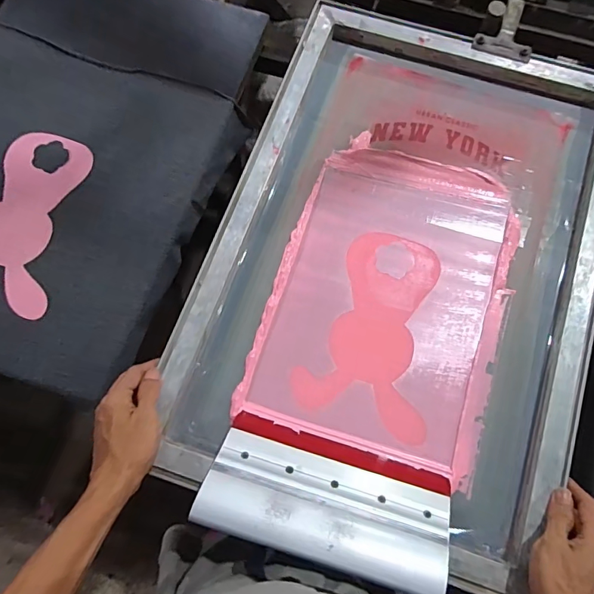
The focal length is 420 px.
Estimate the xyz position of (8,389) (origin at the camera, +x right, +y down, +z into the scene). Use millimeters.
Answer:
(-974, 313, 1567)

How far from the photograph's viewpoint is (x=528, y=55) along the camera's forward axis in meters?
0.552

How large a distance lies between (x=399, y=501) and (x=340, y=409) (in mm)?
117

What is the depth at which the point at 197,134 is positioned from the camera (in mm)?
600

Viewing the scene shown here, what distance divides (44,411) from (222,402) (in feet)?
4.365

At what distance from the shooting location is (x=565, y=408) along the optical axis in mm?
443

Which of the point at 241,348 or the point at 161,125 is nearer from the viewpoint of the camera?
the point at 241,348

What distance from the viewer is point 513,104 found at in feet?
1.876

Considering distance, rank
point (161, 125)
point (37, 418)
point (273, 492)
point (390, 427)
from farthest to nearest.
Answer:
point (37, 418) > point (161, 125) > point (390, 427) > point (273, 492)

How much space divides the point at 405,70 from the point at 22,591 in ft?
2.366

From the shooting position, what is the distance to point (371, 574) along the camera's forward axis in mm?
394

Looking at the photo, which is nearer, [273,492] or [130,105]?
[273,492]

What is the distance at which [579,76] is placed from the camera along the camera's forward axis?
1.766 feet

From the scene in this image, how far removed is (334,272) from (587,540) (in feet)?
1.269

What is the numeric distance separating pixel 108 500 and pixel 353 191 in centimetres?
43.7

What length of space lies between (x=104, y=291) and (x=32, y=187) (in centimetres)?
18.2

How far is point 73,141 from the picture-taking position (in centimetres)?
61.6

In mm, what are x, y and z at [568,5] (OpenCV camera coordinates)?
(445, -477, 630)

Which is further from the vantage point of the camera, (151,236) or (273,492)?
(151,236)

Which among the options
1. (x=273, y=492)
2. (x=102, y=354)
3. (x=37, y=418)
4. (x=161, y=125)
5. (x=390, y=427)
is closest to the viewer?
(x=273, y=492)

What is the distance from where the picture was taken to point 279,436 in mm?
483

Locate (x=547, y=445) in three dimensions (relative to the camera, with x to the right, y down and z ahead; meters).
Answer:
(0.278, 0.164, 0.440)

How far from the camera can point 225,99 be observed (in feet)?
2.000
